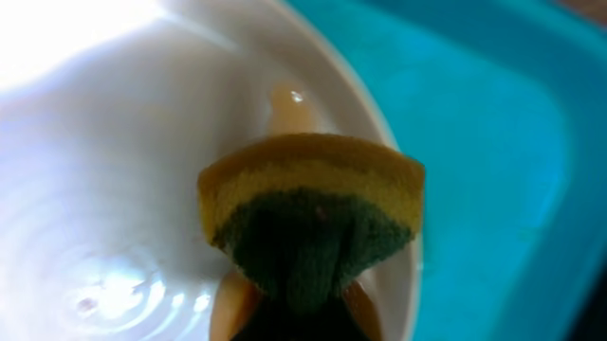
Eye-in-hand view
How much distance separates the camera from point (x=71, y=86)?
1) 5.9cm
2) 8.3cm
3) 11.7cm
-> 2
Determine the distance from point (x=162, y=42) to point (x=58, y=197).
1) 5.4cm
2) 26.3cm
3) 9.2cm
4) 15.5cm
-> 1
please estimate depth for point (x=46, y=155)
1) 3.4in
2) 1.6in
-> 1
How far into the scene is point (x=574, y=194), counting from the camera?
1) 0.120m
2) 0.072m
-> 1
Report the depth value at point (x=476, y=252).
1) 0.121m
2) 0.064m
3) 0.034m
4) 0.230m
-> 1
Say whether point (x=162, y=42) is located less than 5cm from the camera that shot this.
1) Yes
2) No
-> 2
